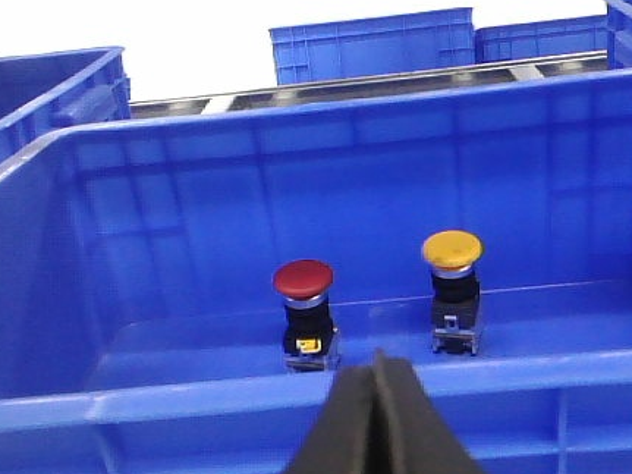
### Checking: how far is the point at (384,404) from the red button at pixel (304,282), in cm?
36.3

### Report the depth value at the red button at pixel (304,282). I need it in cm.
46.0

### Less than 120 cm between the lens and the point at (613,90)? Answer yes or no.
Yes

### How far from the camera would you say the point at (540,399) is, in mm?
212

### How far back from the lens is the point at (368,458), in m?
0.089

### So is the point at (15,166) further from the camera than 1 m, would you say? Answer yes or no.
No

